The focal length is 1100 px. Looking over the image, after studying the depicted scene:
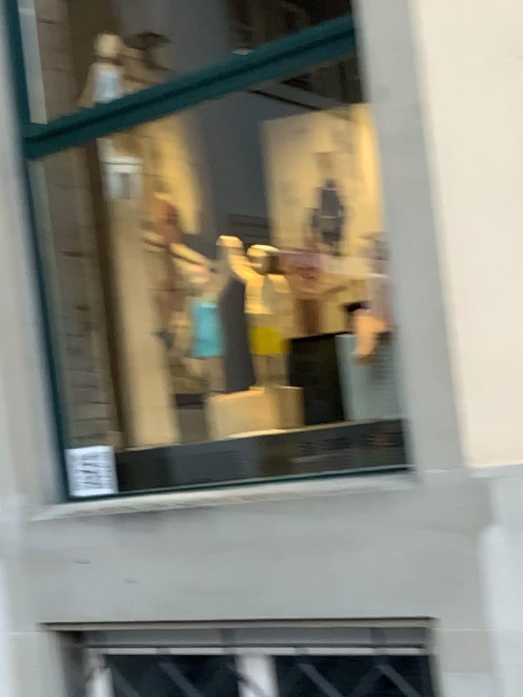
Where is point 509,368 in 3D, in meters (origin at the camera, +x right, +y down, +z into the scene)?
(0.67, 0.06, 3.02)

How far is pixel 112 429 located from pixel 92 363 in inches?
11.5

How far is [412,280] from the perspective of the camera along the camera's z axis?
3.23 meters

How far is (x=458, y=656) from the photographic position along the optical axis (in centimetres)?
306

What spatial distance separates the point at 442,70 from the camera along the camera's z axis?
3.13 metres

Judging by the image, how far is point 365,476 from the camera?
13.0 ft

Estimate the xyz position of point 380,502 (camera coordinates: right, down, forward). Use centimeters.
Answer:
(35, 45, 323)

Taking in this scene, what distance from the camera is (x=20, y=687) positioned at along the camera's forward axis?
3961mm

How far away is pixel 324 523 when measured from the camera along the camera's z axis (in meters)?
3.33

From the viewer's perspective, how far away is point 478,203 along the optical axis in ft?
10.1

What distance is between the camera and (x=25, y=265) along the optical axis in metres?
3.99

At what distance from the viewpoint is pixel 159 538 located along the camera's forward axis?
3.65 meters

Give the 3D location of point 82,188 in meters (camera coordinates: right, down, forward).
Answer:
(-0.75, -0.67, 4.60)

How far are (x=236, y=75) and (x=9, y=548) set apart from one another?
186 cm
